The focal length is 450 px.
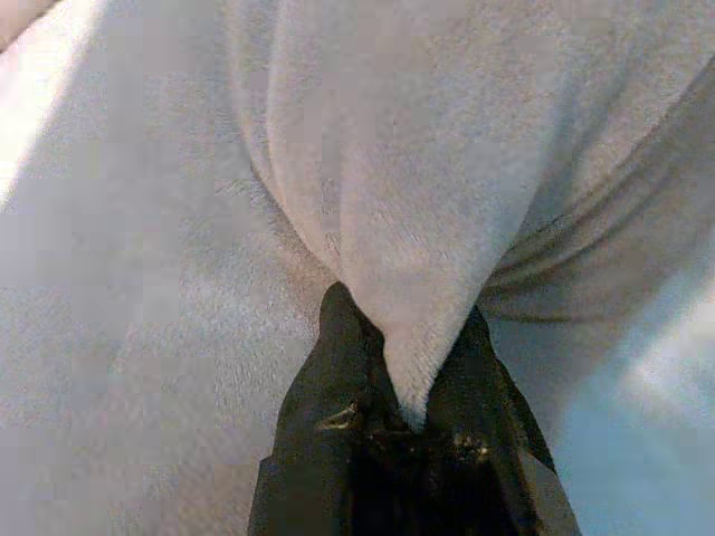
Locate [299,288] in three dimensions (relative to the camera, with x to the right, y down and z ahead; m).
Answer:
(-0.012, 0.005, 0.098)

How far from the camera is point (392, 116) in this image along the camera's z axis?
0.209ft

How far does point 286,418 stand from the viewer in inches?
2.52

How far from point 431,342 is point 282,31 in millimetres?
64

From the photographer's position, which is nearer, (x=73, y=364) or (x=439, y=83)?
(x=439, y=83)

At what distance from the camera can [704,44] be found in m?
0.062

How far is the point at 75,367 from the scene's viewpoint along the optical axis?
10.0 cm

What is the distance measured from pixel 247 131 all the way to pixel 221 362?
5.0 centimetres

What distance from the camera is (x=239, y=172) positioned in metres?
0.102

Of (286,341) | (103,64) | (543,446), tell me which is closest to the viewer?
(543,446)

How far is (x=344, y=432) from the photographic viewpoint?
0.059 metres

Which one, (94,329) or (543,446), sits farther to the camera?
(94,329)

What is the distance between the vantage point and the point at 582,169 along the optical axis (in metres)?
0.070

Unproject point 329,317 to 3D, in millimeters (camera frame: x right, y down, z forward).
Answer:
(-4, 8, 70)

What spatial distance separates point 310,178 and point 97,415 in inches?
2.61

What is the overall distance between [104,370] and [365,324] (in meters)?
0.066

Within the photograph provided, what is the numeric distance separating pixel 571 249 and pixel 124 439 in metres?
0.095

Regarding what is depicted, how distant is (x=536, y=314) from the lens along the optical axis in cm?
10.0

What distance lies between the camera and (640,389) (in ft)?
0.326

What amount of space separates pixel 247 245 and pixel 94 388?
0.145 ft

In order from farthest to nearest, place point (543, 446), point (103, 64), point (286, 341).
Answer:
1. point (103, 64)
2. point (286, 341)
3. point (543, 446)

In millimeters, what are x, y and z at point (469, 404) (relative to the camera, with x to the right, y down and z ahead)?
(15, 19, 61)

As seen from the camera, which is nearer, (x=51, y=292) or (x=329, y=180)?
(x=329, y=180)
